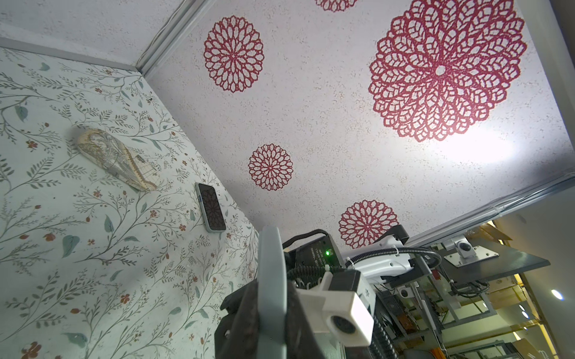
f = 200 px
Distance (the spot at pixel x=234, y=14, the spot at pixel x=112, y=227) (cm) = 63.5
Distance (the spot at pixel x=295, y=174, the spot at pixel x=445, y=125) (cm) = 48.8
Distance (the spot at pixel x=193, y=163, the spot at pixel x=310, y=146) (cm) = 39.0
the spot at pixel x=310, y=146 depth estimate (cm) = 70.5
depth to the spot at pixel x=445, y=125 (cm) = 61.7
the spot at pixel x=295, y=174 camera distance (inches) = 29.3
